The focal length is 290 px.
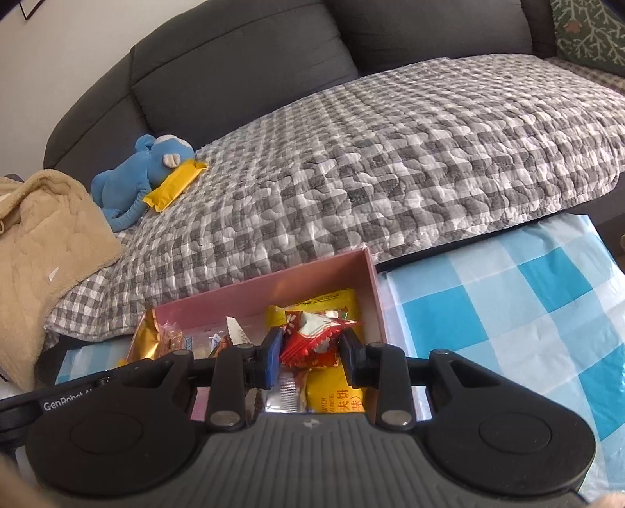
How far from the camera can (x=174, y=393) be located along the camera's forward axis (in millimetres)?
63

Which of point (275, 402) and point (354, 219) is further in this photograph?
point (354, 219)

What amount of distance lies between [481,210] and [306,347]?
0.202m

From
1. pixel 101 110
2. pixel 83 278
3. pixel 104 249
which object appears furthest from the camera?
pixel 101 110

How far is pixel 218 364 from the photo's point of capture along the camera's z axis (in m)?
0.081

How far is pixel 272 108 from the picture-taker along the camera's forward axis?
612mm

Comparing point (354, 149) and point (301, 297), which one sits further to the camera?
point (354, 149)

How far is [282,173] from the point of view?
309 mm

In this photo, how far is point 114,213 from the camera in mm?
538

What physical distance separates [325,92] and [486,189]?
1.542 feet

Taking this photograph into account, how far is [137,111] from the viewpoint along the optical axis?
24.98 inches

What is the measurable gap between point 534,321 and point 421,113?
25.7cm

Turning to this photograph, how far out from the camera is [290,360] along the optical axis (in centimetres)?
13.0

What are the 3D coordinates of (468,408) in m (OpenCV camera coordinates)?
(0.037, 0.033, 0.054)

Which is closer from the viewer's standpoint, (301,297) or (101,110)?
(301,297)

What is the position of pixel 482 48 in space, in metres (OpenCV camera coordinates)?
(0.441, -0.558, 0.485)

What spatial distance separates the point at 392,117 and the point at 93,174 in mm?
866

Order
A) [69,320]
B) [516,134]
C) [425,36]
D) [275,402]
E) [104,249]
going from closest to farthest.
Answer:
[275,402], [516,134], [69,320], [104,249], [425,36]

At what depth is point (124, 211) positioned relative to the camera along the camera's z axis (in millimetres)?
541

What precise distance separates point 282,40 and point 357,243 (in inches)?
23.94

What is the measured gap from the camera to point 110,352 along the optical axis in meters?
0.331

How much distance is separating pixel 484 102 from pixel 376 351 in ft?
1.145

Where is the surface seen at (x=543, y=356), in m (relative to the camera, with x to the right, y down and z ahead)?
(0.163, 0.063, 0.146)
